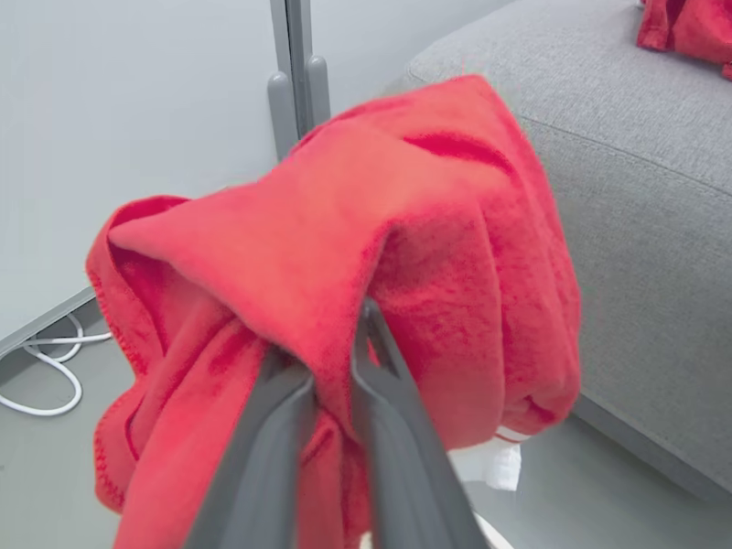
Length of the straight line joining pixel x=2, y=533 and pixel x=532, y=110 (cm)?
67.5 centimetres
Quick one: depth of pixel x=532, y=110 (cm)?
36.6 centimetres
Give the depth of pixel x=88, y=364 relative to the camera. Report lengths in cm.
58.6 centimetres
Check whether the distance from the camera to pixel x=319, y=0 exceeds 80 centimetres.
Nope
